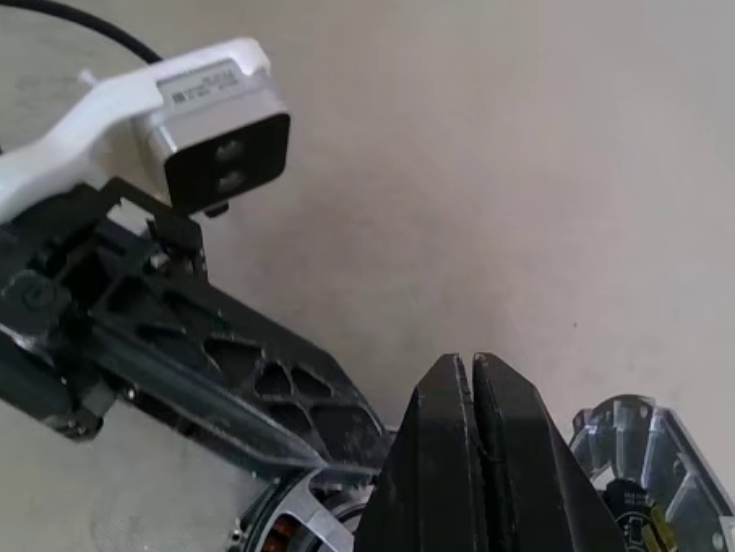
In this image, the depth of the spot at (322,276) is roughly 26.1 cm.
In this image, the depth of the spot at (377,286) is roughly 26.3 cm.
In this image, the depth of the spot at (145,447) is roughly 21.9 cm.
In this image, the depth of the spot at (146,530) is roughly 20.6 cm.
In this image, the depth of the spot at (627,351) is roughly 26.2 cm.
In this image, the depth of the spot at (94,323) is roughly 13.4 cm.
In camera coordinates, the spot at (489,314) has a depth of 26.4 cm.
